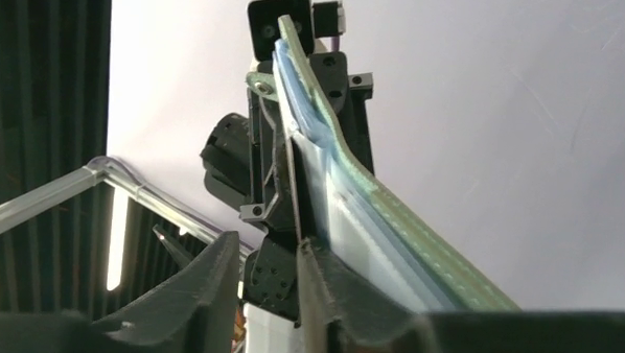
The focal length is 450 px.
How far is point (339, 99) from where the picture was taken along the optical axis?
250 mm

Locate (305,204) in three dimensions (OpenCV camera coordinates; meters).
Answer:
(-0.002, 0.009, 0.147)

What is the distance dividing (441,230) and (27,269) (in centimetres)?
273.5

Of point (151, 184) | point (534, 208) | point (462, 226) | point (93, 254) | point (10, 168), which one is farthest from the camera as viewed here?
point (93, 254)

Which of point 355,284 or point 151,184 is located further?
point 151,184

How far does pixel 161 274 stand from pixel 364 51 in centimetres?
405.6

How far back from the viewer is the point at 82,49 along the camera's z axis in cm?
218.1

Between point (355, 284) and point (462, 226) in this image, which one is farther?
point (462, 226)

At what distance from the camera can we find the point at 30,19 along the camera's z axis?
1.88 metres

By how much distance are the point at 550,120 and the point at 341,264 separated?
0.53 meters

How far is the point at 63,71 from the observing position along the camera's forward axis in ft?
7.00

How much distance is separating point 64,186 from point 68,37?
161.3 cm

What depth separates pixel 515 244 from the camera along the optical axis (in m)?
0.64

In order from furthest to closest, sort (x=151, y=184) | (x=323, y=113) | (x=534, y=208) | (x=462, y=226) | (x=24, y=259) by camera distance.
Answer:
(x=24, y=259) → (x=151, y=184) → (x=462, y=226) → (x=534, y=208) → (x=323, y=113)

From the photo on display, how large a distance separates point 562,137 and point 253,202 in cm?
44.4

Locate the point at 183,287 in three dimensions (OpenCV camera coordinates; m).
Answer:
(-0.027, 0.023, 0.092)

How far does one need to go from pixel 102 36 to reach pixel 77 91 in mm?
315

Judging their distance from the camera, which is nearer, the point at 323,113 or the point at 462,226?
the point at 323,113

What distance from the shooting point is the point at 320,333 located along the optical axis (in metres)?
0.08

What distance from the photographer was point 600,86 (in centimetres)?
52.1

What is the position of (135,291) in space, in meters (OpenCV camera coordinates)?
(-1.592, 1.039, 3.919)

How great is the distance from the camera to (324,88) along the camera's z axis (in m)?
0.25

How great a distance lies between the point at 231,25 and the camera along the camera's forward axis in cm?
66.3
